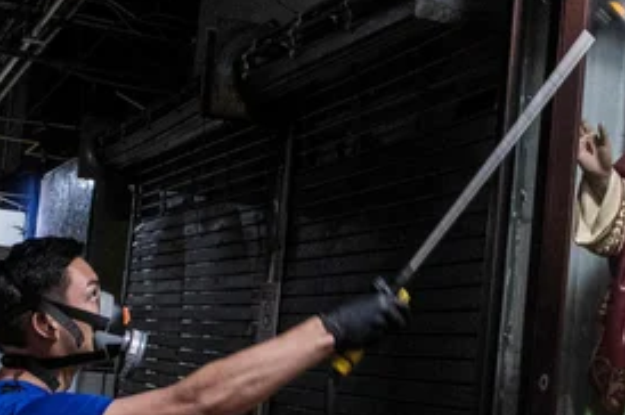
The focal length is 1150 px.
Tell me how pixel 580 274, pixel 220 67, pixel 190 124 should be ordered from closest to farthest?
1. pixel 580 274
2. pixel 220 67
3. pixel 190 124

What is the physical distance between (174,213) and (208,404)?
7.34 m

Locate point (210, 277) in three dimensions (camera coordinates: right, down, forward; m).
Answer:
(-0.78, 0.54, 8.98)

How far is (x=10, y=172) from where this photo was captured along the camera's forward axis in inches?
800

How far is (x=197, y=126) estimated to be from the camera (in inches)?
355

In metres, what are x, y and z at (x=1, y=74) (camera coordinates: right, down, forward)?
(-4.22, -1.80, 16.10)

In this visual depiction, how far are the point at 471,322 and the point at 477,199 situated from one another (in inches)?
23.2

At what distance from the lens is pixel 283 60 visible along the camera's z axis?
6.89 m

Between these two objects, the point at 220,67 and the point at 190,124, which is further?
the point at 190,124

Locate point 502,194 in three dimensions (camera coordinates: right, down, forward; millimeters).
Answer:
(709, -46, 4270)

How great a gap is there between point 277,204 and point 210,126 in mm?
1358

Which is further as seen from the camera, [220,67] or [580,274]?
[220,67]

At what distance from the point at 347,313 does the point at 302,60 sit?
12.9 ft

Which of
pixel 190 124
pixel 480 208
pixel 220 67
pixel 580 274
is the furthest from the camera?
pixel 190 124

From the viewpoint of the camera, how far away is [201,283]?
9.17 metres

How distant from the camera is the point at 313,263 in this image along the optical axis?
23.6ft

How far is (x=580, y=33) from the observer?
3.85m

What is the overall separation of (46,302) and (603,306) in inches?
77.7

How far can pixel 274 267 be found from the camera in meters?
7.63

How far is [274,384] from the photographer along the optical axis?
9.58ft

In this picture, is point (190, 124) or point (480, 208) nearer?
point (480, 208)

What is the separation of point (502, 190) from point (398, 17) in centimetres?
161

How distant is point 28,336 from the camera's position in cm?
333
